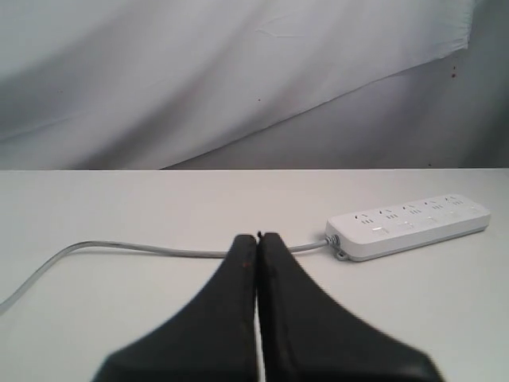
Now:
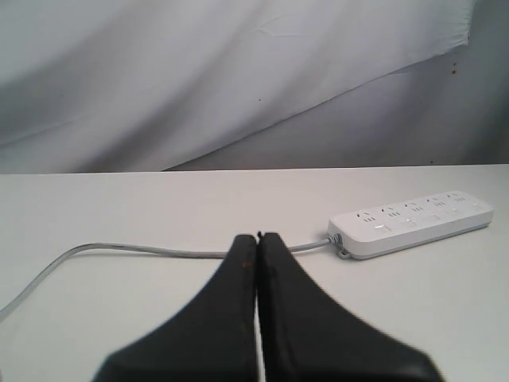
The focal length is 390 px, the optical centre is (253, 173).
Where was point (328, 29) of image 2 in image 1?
[329, 30]
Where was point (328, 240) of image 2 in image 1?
[325, 241]
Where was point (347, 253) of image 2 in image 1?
[344, 255]
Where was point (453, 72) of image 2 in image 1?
[453, 75]
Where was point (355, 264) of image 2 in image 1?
[352, 266]
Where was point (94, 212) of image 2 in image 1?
[92, 209]
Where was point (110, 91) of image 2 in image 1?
[109, 88]
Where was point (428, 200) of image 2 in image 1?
[426, 203]
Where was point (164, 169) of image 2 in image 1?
[163, 168]
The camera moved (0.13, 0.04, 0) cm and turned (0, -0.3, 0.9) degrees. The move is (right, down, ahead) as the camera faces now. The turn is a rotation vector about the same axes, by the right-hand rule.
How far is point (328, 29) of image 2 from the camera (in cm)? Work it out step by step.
Match in image 1: (329, 30)
Lens distortion: small
With the camera's turn undone = (329, 30) rotated by (0, 0.3, -0.9) degrees = (329, 29)
Parallax in x = 329 − 328 = 1 px, too small to triangulate
Depth ≈ 98.8 cm
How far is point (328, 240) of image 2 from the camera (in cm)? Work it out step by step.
Match in image 1: (325, 241)
Lens distortion: small
With the camera's turn undone = (325, 241) rotated by (0, 0.3, -0.9) degrees = (328, 240)
Parallax in x = 328 − 328 = 0 px, too small to triangulate
Depth ≈ 50.0 cm
